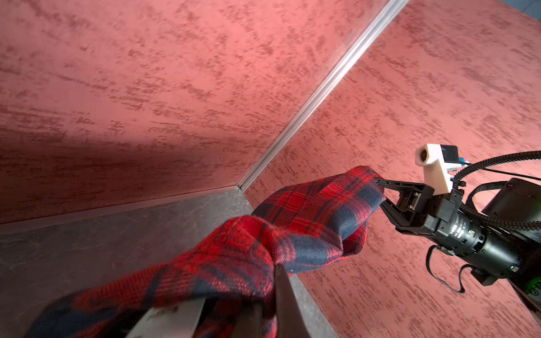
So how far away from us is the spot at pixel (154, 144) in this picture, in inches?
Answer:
15.6
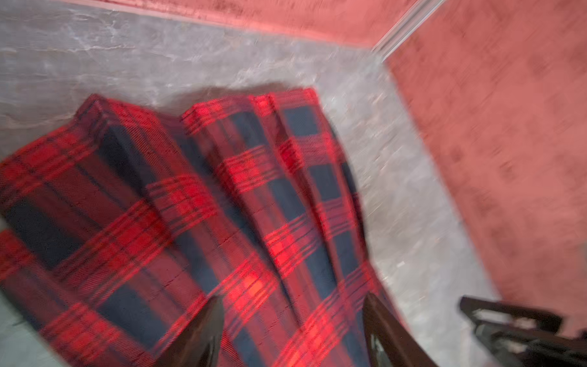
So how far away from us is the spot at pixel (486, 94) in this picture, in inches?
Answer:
19.3
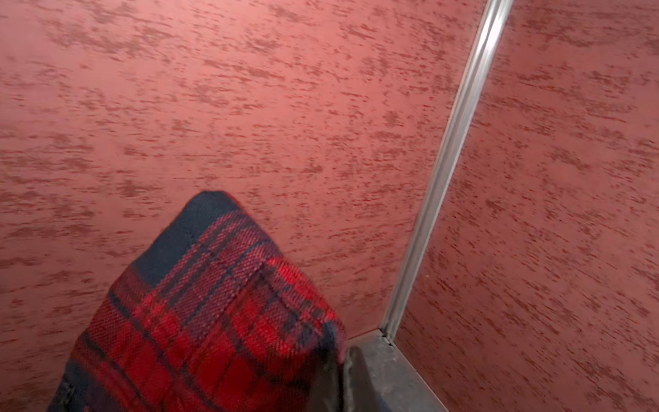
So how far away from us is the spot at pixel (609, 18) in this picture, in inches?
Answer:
20.5
